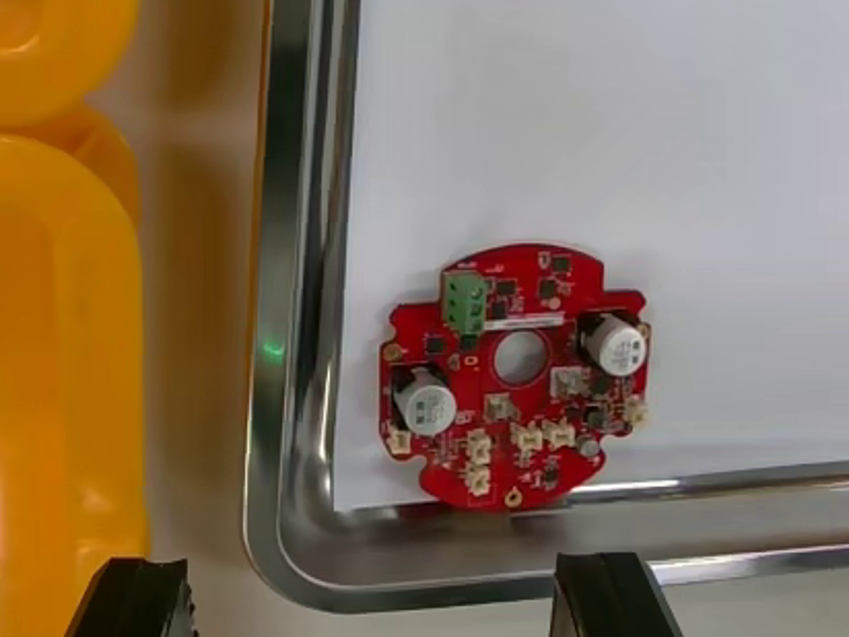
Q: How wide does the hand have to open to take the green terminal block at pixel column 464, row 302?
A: roughly 0.012 m
